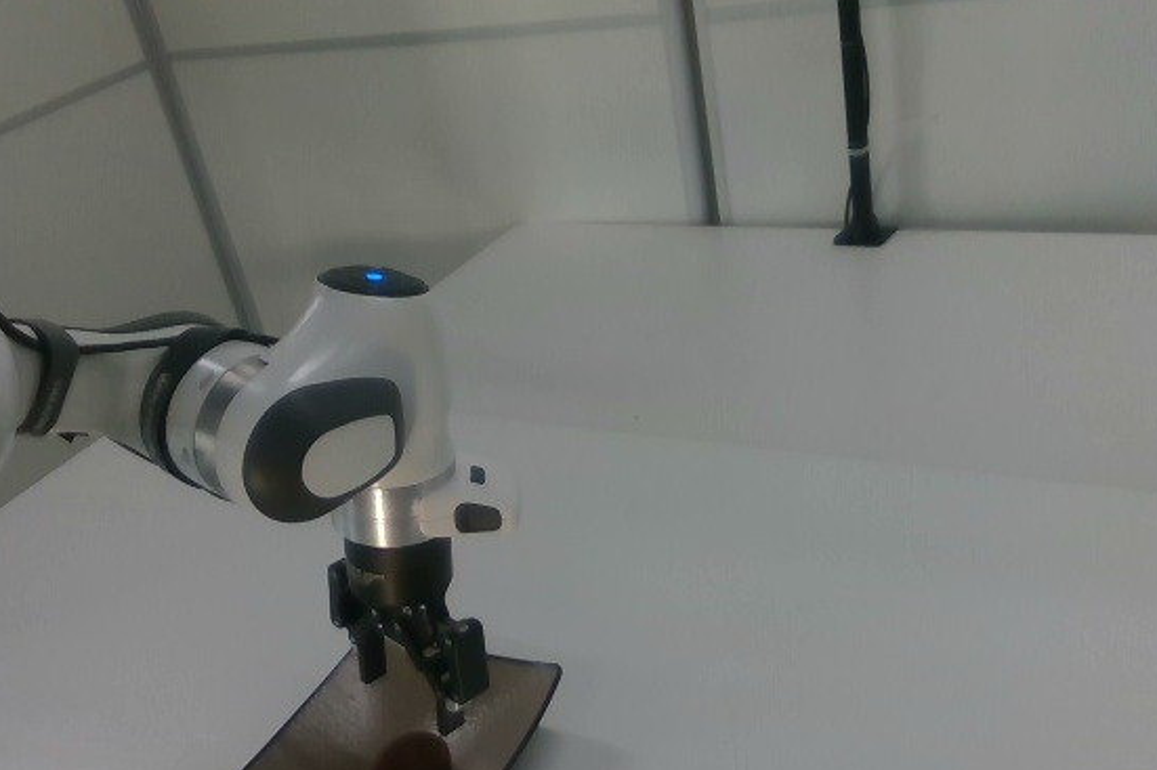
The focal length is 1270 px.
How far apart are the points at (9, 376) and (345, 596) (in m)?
0.414
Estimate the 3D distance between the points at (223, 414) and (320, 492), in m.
0.071
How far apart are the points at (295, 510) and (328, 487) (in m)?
0.024
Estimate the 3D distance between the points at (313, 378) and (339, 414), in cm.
2.6
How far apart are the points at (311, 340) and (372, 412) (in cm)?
5.6
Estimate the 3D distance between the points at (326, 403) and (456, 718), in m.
0.299
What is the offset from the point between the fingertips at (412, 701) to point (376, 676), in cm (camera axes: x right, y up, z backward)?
-3.1, 1.6, -2.2
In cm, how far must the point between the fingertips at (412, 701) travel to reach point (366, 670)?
4.5
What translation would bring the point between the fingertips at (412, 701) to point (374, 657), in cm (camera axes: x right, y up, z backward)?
-3.1, 3.2, -1.2
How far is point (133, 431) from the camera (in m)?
0.783
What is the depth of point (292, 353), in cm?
75.4
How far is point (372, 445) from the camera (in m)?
0.768
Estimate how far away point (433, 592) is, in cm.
89.5
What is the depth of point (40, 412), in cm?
72.0
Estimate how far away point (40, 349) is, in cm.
70.8
